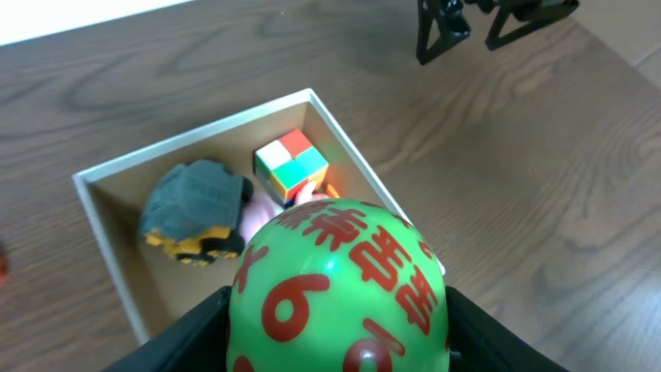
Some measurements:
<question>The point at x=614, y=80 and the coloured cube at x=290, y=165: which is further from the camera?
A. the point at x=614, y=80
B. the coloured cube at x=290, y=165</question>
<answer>A. the point at x=614, y=80</answer>
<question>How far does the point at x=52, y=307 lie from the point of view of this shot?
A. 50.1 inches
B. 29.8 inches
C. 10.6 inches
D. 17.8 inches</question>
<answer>C. 10.6 inches</answer>
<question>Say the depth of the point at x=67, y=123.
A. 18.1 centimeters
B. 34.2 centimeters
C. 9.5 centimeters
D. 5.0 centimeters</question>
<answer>B. 34.2 centimeters</answer>
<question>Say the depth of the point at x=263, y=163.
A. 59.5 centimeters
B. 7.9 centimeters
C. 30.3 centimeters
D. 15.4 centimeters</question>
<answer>C. 30.3 centimeters</answer>
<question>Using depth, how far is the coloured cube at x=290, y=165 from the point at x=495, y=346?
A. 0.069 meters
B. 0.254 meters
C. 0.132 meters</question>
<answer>B. 0.254 meters</answer>
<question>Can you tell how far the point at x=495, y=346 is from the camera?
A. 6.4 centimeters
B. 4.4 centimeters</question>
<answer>A. 6.4 centimeters</answer>
